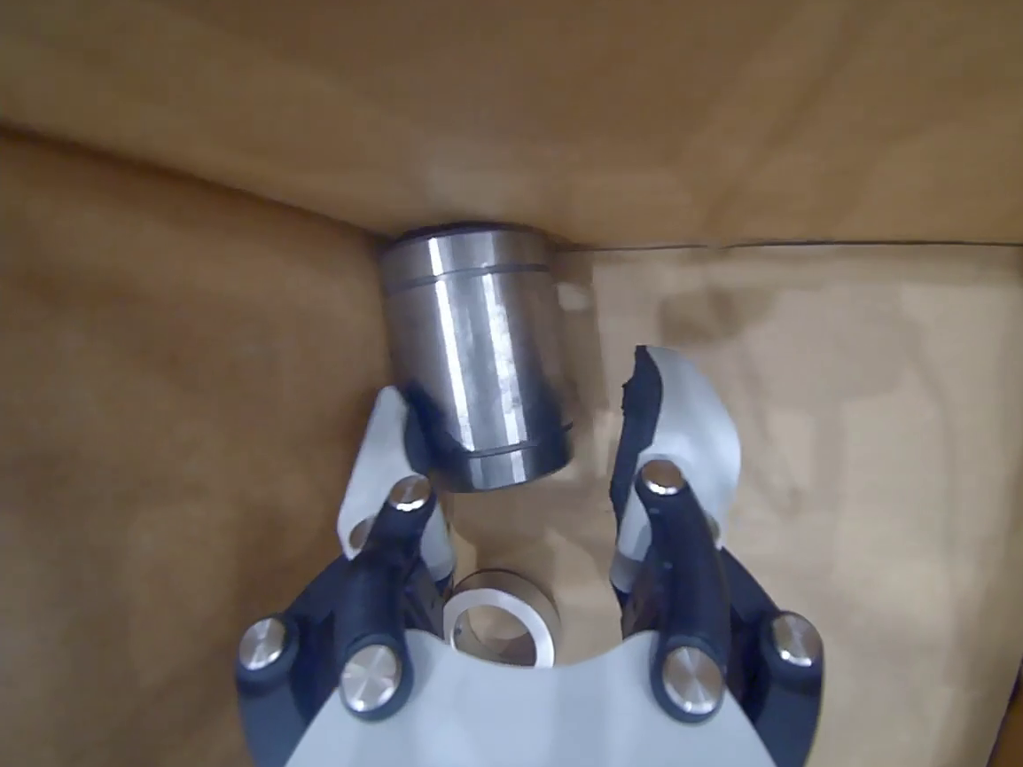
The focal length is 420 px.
### gripper aperture needed for the shiny metal cylinder? In centimeters, please. Number only.
4.7

### What distance is the shiny metal cylinder from the camera at? In centimeters, please. Number only.
10.7

### How long is the shiny metal cylinder please? In centimeters, please. Number only.
6.7

